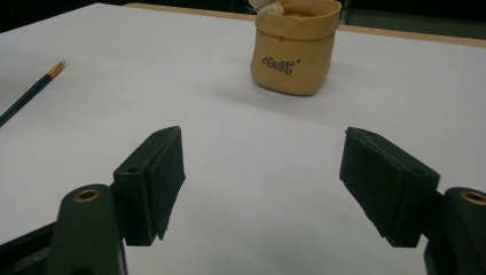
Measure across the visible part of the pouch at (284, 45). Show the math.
Real size: about 7.2 cm
Edge pixels: (256, 43), (333, 49)
Size in the image = sqrt((333 - 256)^2 + (49 - 43)^2) = 77 px
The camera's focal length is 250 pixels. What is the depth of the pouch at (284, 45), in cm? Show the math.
Depth = focal length * real size / size in the image = 250 * 7.2 / 77 = 23.4 cm
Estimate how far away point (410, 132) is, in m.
0.206
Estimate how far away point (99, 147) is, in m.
0.213
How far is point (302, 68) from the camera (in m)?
0.231
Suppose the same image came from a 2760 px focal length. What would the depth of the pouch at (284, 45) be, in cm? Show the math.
Depth = focal length * real size / size in the image = 2760 * 7.2 / 77 = 258.1 cm
